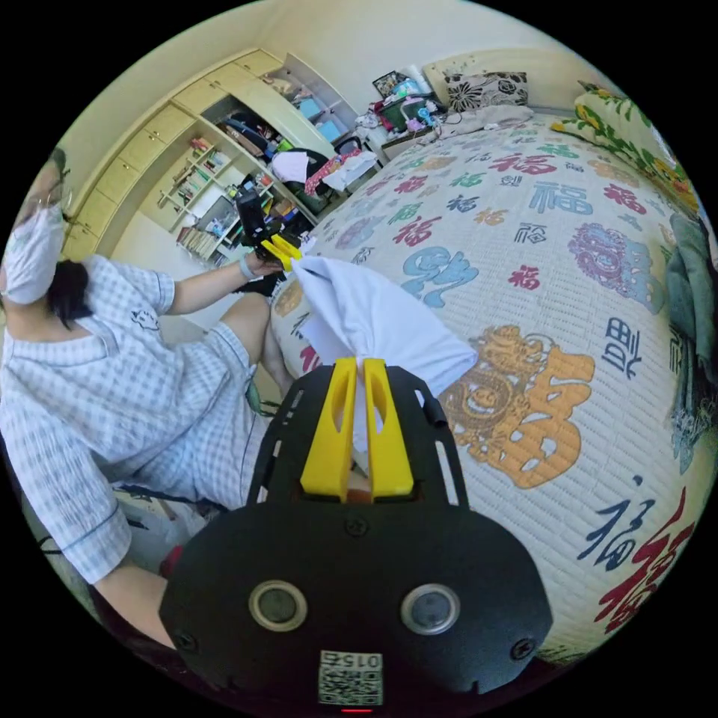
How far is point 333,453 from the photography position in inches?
2.69

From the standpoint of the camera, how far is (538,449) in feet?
0.497

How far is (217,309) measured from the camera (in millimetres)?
2285

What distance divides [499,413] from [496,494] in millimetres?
84

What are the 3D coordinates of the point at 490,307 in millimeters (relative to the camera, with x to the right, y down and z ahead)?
(176, -75, 245)

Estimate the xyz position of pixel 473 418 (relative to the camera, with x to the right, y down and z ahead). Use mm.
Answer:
(124, 60, 206)

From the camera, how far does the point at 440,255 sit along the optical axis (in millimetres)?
337

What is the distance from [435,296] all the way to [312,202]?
8.230 feet

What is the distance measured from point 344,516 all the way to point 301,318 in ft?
1.756

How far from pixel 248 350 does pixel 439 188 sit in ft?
2.491

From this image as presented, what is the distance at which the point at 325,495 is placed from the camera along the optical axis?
0.193 feet

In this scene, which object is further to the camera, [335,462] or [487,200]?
[487,200]

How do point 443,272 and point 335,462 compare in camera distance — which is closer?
point 335,462

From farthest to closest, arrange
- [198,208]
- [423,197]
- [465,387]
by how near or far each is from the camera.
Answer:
[198,208]
[423,197]
[465,387]

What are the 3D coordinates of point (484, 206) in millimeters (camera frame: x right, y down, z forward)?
(264, -333, 322)

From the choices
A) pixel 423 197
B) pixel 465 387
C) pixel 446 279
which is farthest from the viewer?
pixel 423 197

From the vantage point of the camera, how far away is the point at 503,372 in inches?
8.03

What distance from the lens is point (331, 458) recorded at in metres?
0.067

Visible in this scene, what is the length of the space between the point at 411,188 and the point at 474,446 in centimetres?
76.3

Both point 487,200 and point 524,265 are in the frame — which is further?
point 487,200

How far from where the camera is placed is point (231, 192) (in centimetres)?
167.7

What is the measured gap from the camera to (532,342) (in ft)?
0.634

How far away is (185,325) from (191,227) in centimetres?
119.9
